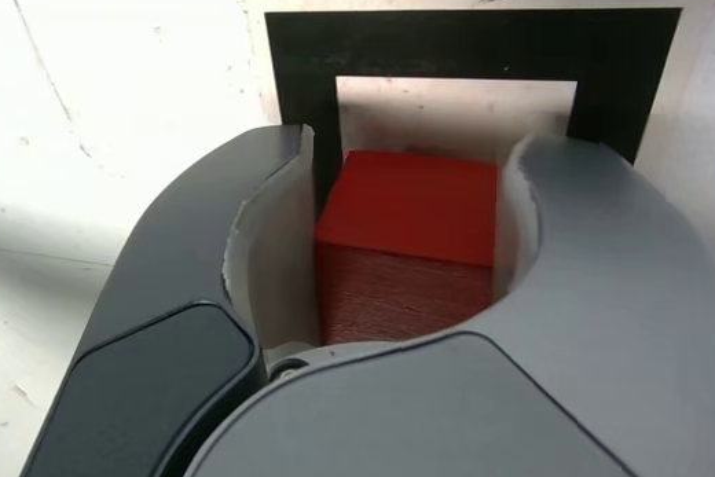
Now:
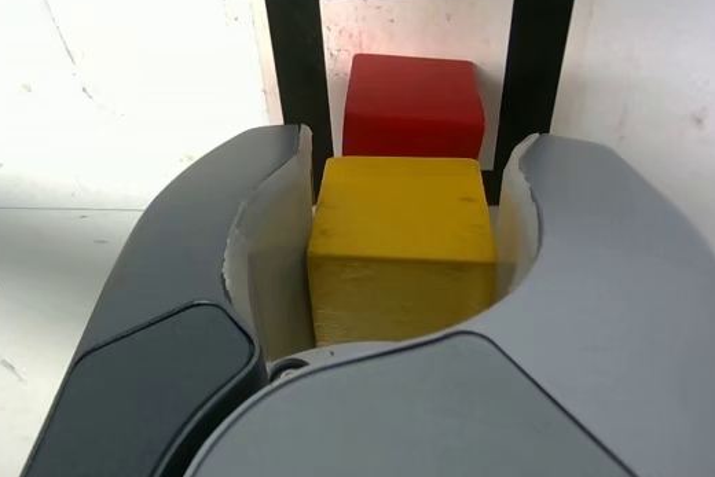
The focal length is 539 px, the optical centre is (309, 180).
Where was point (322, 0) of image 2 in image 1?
[339, 78]
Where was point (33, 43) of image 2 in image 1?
[29, 97]
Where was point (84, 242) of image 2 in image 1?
[87, 292]
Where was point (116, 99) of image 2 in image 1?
[115, 160]
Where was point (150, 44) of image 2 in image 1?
[149, 109]
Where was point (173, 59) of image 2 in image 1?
[174, 126]
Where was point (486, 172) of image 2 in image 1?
hidden
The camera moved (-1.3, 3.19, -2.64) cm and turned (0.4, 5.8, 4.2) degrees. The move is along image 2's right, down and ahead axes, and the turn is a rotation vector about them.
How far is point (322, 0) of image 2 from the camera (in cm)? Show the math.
Match in image 1: (339, 78)
Lens distortion: small
With the camera's turn undone = (339, 78) rotated by (-0.4, -5.8, -4.2) degrees = (277, 82)
Shift in y = 82 − 0 = 82 px
Pixels from centre = 82 − 180 = -98 px
Depth = (focal length × move down − pixels from centre × move ahead) / shift = (539 × 3.19 − (-98) × (-2.64)) / 82 = (1719.41 − 258.72) / 82 = 1460.69 / 82 = 17.8 cm
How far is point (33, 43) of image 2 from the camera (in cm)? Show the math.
Match in image 1: (29, 97)
Lens distortion: small
With the camera's turn undone = (29, 97) rotated by (-0.4, -5.8, -4.2) degrees = (-50, 120)
Shift in x = -50 − 33 = -83 px
Pixels from centre = -50 − 309 = -359 px
Depth = (focal length × move right − pixels from centre × move ahead) / shift = (539 × (-1.3) − (-359) × (-2.64)) / (-83) = (-700.7 − 947.76) / (-83) = -1648.46 / (-83) = 19.9 cm
